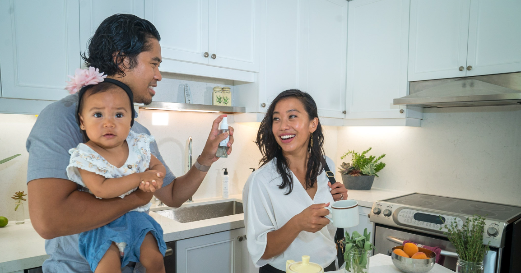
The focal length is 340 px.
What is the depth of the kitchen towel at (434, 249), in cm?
211.5
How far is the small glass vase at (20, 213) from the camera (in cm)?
194.0
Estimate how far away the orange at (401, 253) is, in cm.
133.3
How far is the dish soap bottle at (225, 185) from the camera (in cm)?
273.6
